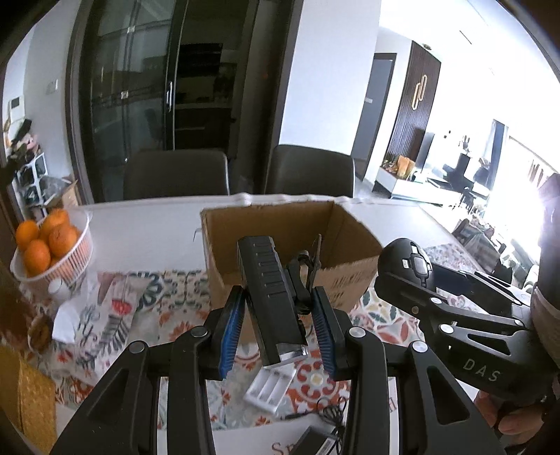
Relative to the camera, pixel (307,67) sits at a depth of 41.2 inches.
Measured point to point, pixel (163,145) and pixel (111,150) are 17.2 inches apart.
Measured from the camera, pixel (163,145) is 48.9 inches away.
